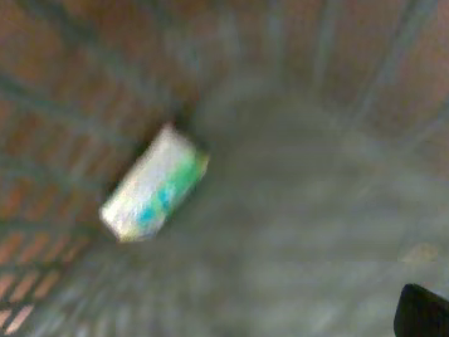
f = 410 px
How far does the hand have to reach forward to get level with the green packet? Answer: About 21.4 cm.
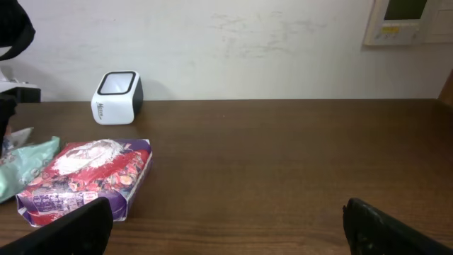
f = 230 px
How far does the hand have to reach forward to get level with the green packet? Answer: About 20.8 cm.
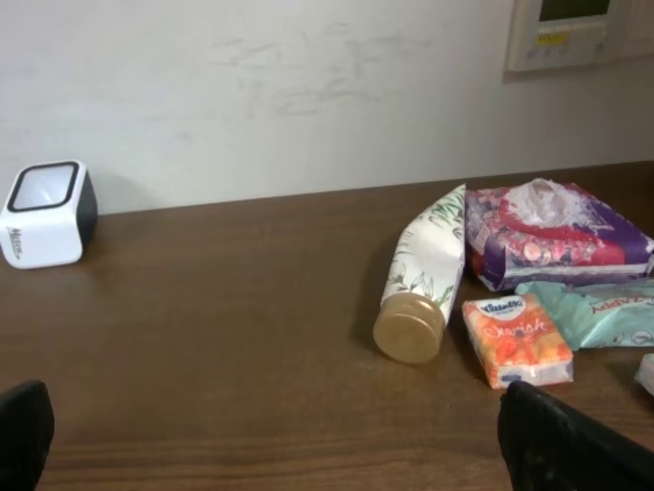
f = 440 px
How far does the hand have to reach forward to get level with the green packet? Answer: About 18.9 cm.
